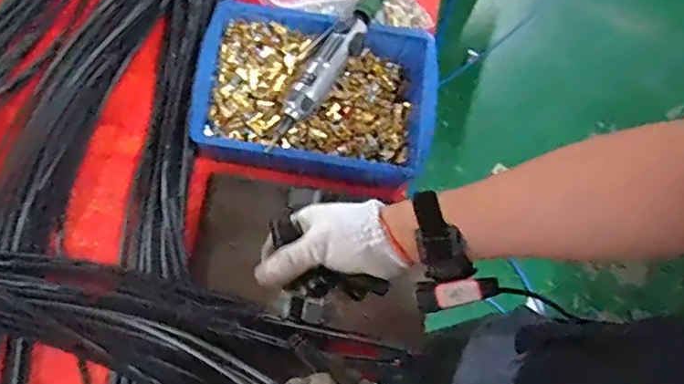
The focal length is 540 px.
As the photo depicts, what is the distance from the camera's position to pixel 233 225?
0.697 meters

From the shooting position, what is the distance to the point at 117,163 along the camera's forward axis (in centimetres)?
70.8

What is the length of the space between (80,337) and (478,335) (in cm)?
47.4

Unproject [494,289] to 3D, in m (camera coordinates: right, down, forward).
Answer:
(0.131, 0.087, 0.502)

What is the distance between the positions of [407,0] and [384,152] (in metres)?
0.238

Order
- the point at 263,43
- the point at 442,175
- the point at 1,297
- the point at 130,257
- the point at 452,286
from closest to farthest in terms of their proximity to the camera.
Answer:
the point at 452,286 → the point at 1,297 → the point at 130,257 → the point at 263,43 → the point at 442,175

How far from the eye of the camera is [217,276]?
2.184 feet

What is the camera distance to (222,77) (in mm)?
694

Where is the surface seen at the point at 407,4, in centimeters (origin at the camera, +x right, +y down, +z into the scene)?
(8.8, -26.6, 80.8)

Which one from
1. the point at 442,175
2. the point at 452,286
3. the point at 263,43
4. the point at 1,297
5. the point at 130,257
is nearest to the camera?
the point at 452,286

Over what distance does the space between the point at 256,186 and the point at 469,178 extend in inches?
44.22

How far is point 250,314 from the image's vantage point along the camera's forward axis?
63.3 centimetres

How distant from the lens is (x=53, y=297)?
57.4cm

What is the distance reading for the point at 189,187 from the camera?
2.222 feet

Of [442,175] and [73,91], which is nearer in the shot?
[73,91]

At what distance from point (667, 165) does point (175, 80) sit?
55.0 centimetres

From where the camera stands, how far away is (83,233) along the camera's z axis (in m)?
0.661

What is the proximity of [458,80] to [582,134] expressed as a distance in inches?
21.74

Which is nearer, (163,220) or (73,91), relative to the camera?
(163,220)

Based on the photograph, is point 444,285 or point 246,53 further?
point 246,53

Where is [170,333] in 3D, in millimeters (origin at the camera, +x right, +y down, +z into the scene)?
(-185, 152, 560)

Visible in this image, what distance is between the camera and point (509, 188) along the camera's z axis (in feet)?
1.700

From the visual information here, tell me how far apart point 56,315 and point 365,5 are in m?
0.538
